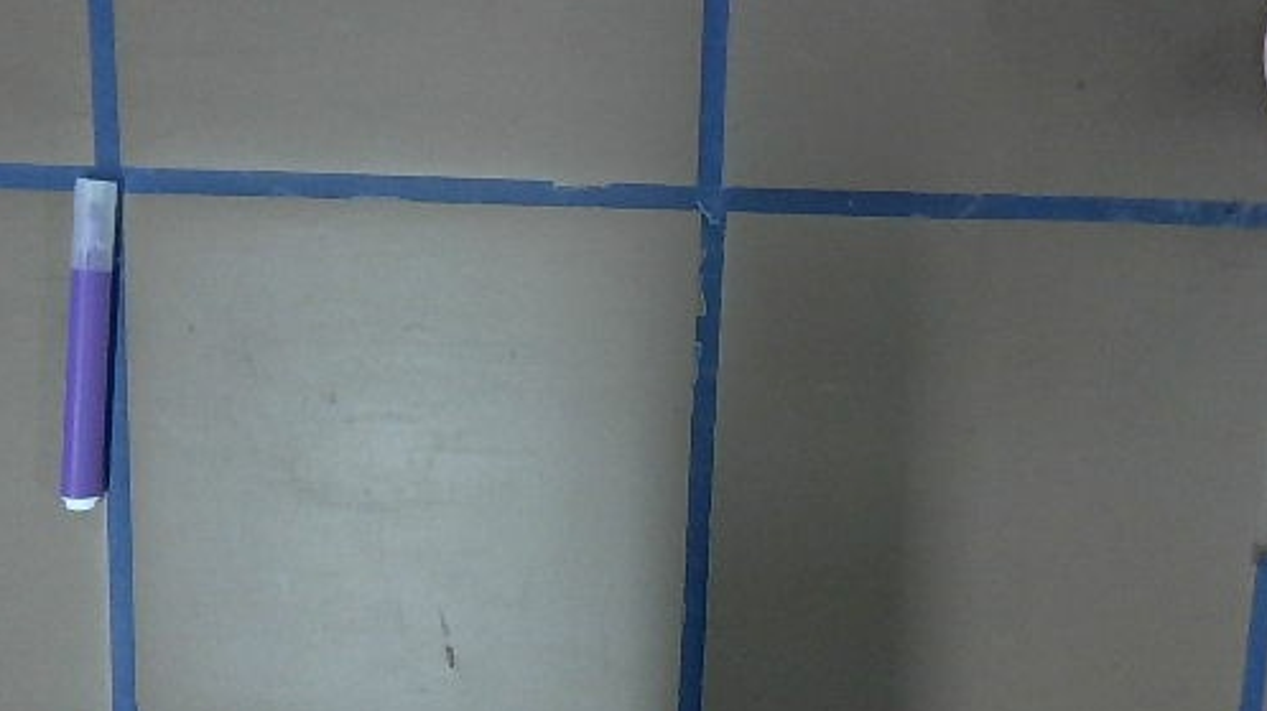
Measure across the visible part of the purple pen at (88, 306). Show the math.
True span ≈ 13.2 cm
Endpoints: (81, 508), (94, 180)
Apparent span = sqrt((94 - 81)^2 + (508 - 180)^2) = 328 px
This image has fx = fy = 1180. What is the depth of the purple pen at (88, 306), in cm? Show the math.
Distance from the camera = focal length * true span / apparent span = 1180 * 13.2 / 328 = 47.5 cm
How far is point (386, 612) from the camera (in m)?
0.501
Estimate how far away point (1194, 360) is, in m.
0.483
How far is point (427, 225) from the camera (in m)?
0.475
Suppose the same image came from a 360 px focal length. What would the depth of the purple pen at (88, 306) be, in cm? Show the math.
Distance from the camera = focal length * true span / apparent span = 360 * 13.2 / 328 = 14.5 cm
